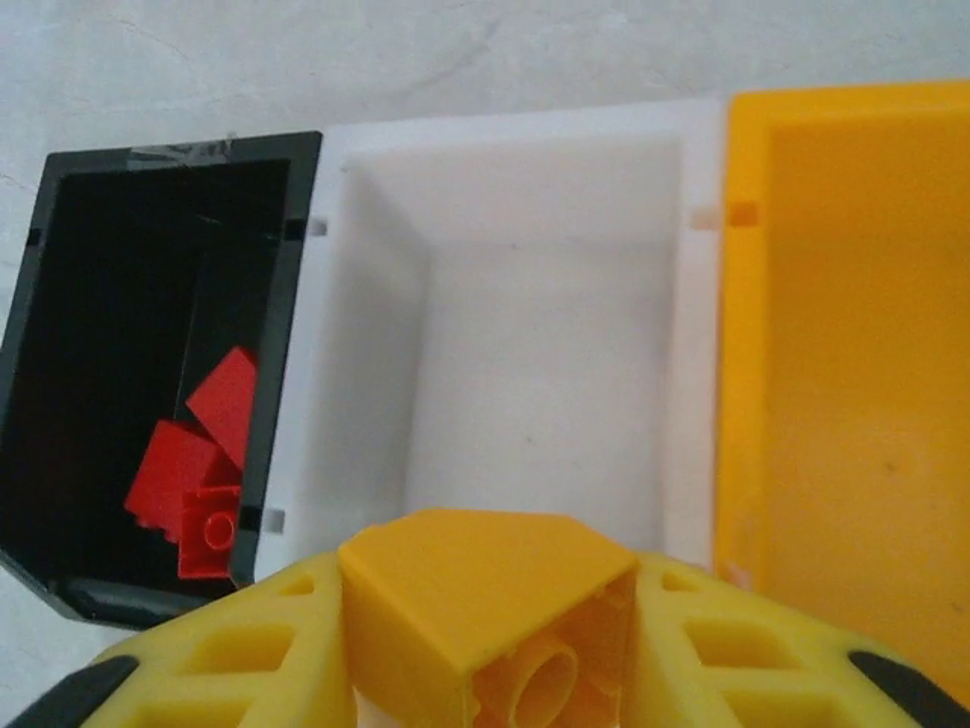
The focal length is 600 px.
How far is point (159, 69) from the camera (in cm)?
33.0
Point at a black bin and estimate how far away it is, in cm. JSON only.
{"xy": [162, 251], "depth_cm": 26.9}
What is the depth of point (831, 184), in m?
0.17
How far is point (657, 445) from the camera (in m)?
0.22
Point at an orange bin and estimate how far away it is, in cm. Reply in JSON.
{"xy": [843, 458], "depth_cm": 19.8}
